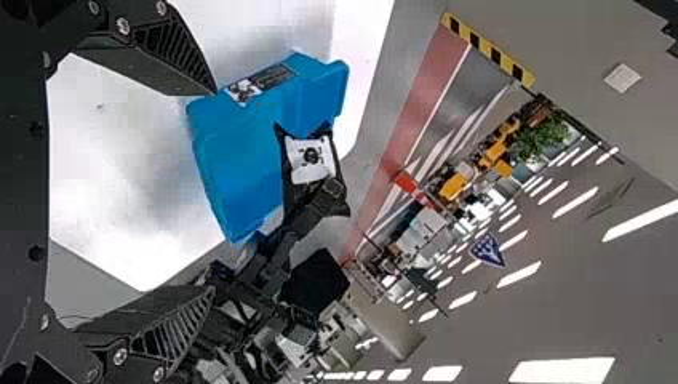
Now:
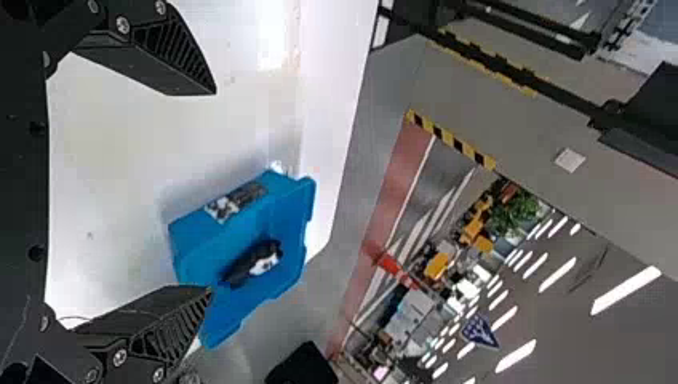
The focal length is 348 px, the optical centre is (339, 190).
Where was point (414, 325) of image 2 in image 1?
[425, 241]
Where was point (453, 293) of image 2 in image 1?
[465, 214]
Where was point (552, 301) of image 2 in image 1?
[565, 227]
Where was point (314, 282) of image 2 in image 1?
hidden
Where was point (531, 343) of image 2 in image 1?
[536, 264]
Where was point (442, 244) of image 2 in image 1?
[460, 165]
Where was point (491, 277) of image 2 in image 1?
[505, 201]
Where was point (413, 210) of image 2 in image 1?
[435, 129]
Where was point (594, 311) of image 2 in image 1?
[605, 238]
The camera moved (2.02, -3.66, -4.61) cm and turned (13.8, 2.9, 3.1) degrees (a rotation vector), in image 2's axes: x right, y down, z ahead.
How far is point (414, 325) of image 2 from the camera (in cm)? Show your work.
In image 1: (425, 241)
Lens distortion: small
Corrected for the turn = (425, 241) rotated by (-13.8, -2.9, -3.1) degrees = (417, 326)
Shift in x = 417 - 414 = 3 px, too small to triangulate
Depth ~ 795.5 cm
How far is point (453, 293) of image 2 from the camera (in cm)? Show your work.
In image 1: (465, 214)
Lens distortion: small
Corrected for the turn = (465, 214) rotated by (-13.8, -2.9, -3.1) degrees = (454, 293)
Shift in x = 454 - 453 = 1 px, too small to triangulate
Depth ~ 886.9 cm
